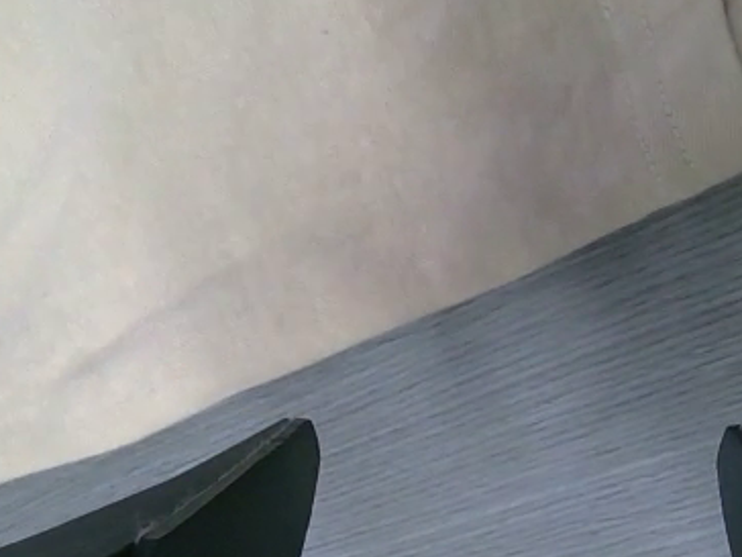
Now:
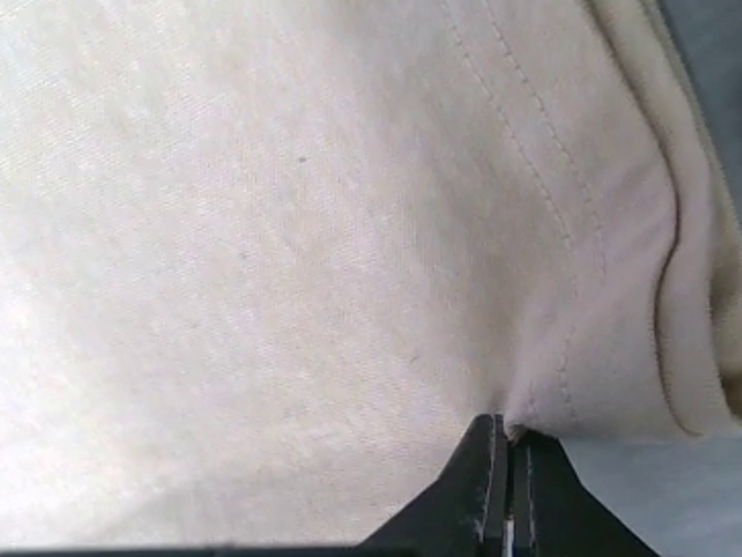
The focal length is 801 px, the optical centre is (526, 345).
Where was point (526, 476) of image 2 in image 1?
on the gripper
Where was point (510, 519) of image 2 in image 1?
on the gripper
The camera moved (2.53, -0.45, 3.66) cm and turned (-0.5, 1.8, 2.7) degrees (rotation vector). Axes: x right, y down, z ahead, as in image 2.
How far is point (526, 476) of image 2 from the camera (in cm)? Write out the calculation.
Same point in image 1: it moves with the camera, so can't triangulate
Estimated depth ≈ 11.2 cm
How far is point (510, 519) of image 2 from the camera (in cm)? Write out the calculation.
Same point in image 1: it moves with the camera, so can't triangulate
Estimated depth ≈ 10.0 cm
